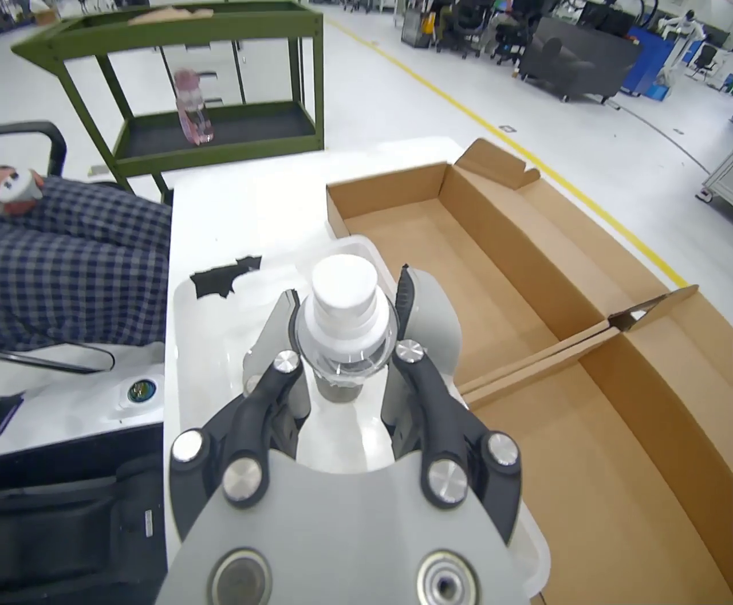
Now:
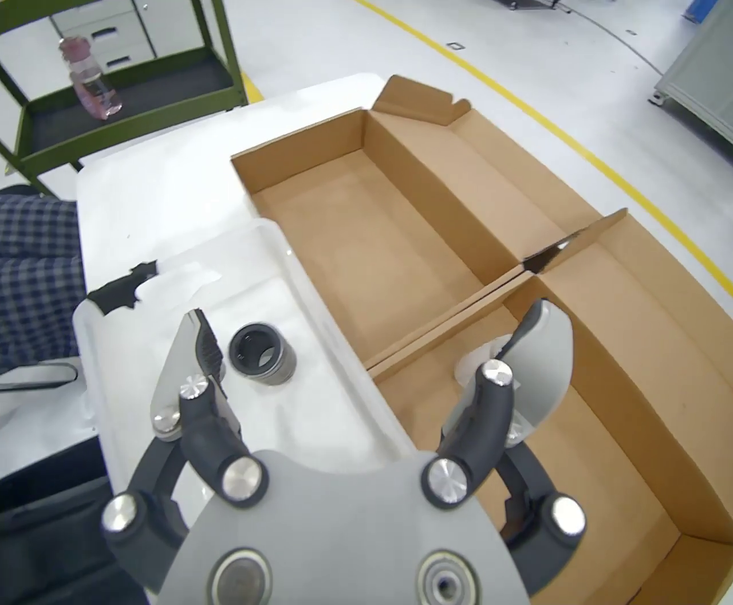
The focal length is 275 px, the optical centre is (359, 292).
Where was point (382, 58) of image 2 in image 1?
[441, 130]
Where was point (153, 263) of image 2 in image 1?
[259, 258]
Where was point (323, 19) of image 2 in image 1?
[391, 94]
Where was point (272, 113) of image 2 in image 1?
[357, 158]
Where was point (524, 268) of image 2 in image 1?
[610, 324]
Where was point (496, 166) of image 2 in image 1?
[564, 231]
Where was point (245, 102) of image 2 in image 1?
[322, 149]
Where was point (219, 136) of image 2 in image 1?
[309, 169]
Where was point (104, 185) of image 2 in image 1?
[201, 193]
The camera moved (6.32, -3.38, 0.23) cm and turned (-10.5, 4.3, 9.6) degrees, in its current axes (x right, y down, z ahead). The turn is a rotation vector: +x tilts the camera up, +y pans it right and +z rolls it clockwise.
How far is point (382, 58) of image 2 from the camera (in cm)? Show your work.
Match in image 1: (441, 130)
Lens distortion: too large to triangulate
Estimated depth ≈ 168.7 cm
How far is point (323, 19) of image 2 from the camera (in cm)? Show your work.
Match in image 1: (391, 94)
Lens distortion: too large to triangulate
Estimated depth ≈ 192.4 cm
